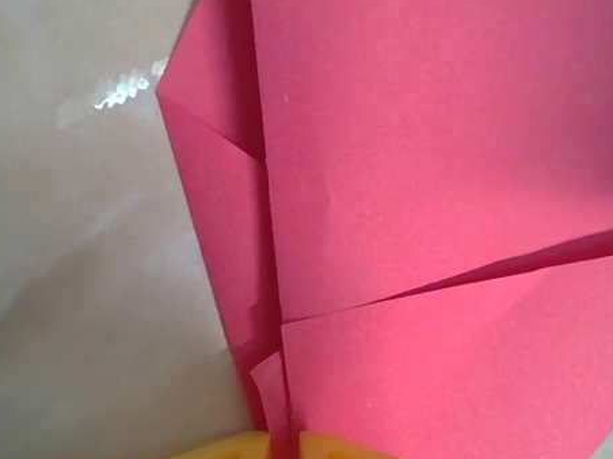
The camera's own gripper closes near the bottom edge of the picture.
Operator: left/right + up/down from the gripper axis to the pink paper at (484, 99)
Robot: Shift 35 millimeters right and 56 millimeters up.
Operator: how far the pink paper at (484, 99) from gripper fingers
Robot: 72 millimeters from the fingertips.
